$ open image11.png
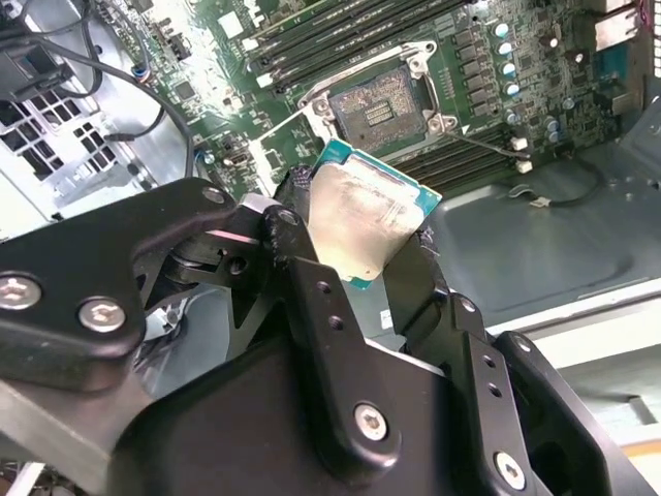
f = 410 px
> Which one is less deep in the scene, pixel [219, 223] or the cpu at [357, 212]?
Pixel [219, 223]
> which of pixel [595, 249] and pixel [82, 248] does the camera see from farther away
Pixel [595, 249]
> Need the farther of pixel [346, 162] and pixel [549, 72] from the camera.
Pixel [549, 72]
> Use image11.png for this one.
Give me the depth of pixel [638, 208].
24.9 centimetres
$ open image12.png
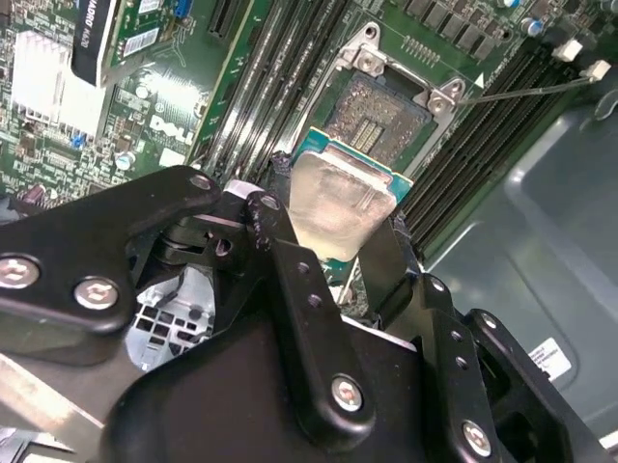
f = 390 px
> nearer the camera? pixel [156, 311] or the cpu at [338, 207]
The cpu at [338, 207]
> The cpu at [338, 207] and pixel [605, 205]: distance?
13.0 centimetres
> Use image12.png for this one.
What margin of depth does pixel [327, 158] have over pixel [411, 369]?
5.1 centimetres
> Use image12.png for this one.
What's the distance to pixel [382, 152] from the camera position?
22.5 centimetres
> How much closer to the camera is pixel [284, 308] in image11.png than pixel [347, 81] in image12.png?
11.5 centimetres
